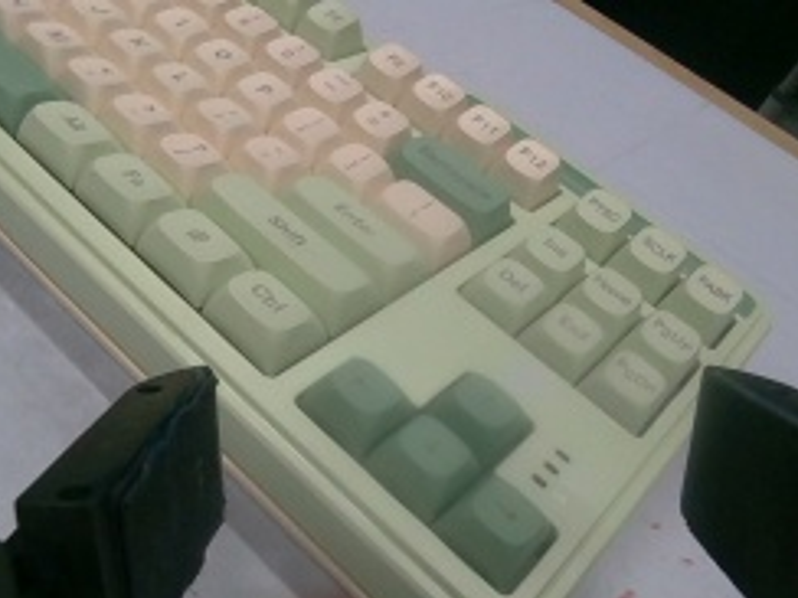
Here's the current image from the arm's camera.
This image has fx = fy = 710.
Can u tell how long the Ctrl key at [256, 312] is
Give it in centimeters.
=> Estimated 2.3 cm.
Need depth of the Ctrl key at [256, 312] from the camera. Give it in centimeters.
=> It's roughly 15.1 cm from the lens.
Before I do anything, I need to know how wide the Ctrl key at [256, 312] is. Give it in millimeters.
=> 16 mm
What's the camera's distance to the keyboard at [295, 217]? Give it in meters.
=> It's roughly 0.174 m from the lens.
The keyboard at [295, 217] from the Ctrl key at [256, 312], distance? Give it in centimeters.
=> It's about 3.5 cm.
